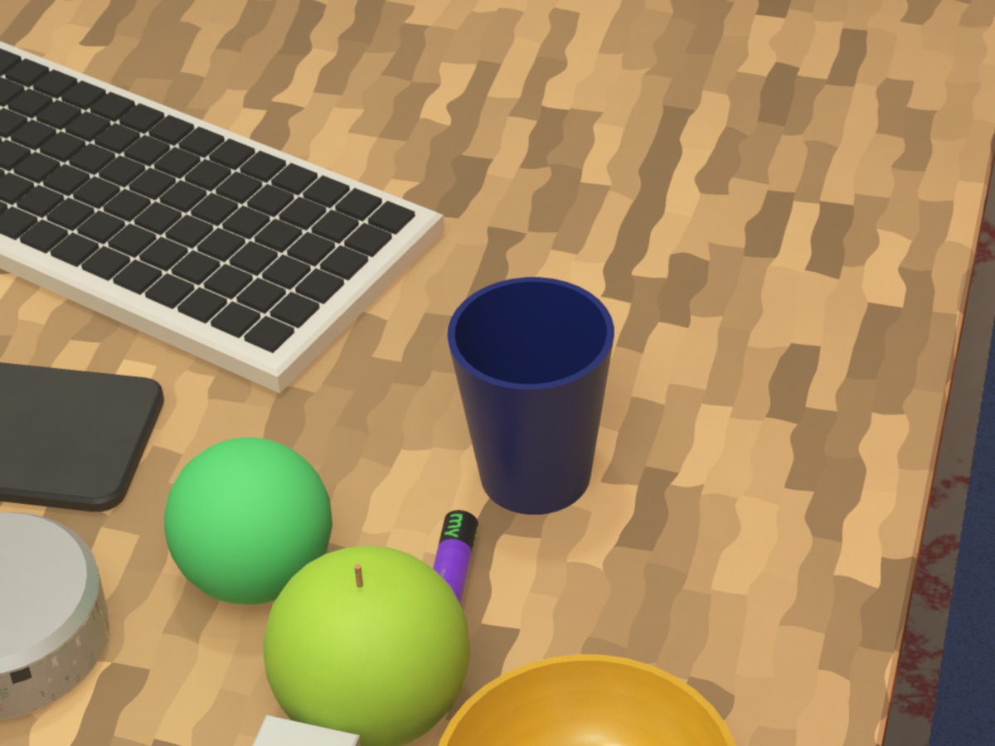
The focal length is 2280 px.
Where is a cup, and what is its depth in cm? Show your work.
Position in the image: (532, 421)
Opposite edges: (517, 278), (570, 504)
Span in the image = sqrt((570 - 517)**2 + (504 - 278)**2) = 232 px
True span ~ 9.7 cm
Distance from the camera = focal length * true span / span in the image = 2280 * 9.7 / 232 = 95.3 cm
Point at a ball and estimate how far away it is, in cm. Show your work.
Position in the image: (246, 519)
Opposite edges: (184, 575), (307, 461)
Span in the image = sqrt((307 - 184)**2 + (575 - 461)**2) = 168 px
True span ~ 6.5 cm
Distance from the camera = focal length * true span / span in the image = 2280 * 6.5 / 168 = 88.2 cm
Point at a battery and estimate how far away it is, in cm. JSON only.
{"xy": [456, 549], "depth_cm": 92.1}
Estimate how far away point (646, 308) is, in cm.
104.4
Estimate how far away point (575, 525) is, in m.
0.948
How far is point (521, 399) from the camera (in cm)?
89.4
